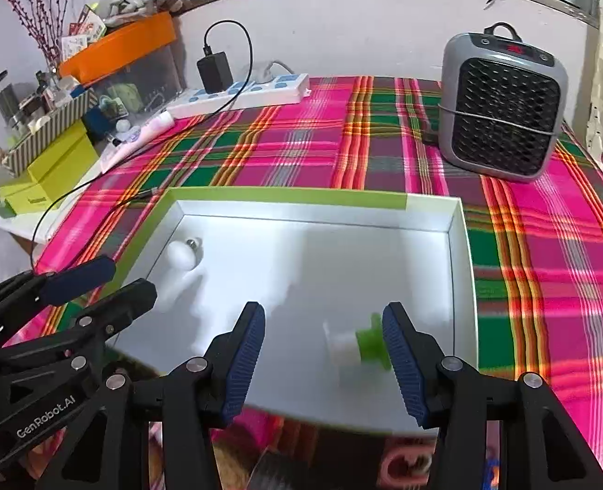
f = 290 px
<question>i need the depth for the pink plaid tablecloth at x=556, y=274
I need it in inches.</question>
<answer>~6.0 inches</answer>
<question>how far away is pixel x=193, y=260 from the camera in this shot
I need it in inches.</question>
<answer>~8.3 inches</answer>
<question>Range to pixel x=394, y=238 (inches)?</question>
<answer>~7.9 inches</answer>
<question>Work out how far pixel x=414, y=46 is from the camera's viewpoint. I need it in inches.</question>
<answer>~16.3 inches</answer>
